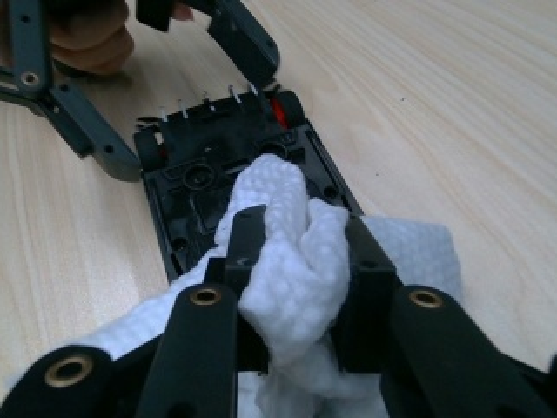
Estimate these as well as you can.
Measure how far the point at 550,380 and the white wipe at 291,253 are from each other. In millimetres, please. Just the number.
43
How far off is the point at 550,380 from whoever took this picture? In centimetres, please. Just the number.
5.4
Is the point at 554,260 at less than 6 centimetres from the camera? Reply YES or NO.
NO
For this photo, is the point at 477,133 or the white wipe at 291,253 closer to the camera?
white wipe at 291,253
